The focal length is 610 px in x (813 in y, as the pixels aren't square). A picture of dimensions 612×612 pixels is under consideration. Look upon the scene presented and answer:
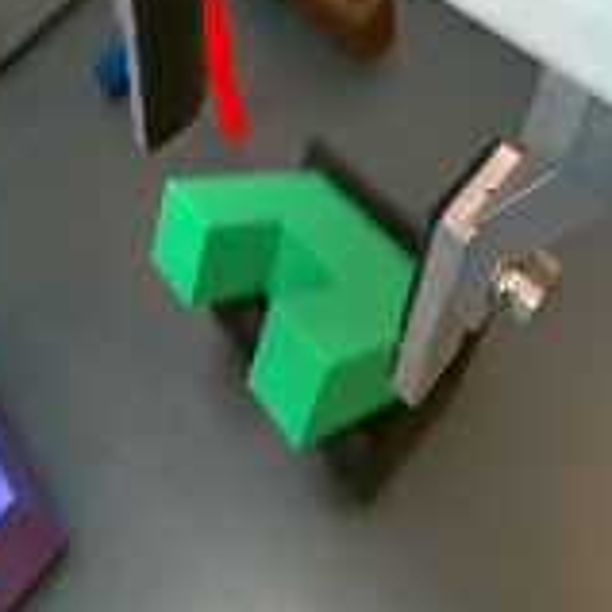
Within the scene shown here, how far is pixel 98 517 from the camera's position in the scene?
0.30m

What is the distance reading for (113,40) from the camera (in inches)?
18.14

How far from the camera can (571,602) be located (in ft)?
0.83

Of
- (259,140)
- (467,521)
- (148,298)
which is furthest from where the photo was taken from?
(259,140)

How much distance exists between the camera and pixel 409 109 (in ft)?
1.26

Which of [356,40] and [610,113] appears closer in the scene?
[610,113]

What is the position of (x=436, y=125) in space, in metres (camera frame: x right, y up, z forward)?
(0.077, 0.081, 0.374)

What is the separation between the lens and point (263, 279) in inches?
11.23

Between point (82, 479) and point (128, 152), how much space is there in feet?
0.58

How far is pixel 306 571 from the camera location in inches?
10.74

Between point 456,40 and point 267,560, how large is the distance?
273 mm

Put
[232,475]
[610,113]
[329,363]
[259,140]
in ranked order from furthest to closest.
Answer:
[259,140], [232,475], [329,363], [610,113]

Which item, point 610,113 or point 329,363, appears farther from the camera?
point 329,363

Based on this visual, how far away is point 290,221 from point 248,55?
18.6cm

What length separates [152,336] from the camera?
0.34 meters

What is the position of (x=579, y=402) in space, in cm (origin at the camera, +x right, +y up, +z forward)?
(12.5, -3.4, 29.0)

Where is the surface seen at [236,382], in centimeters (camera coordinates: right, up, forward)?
(-3.7, -3.1, 32.0)

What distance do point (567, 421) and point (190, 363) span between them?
0.618 ft

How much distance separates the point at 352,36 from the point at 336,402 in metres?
0.23

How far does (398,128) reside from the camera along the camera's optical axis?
0.38m

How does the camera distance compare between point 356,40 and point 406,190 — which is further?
point 356,40

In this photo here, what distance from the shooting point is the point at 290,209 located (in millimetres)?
285

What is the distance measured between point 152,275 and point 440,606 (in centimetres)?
21.1
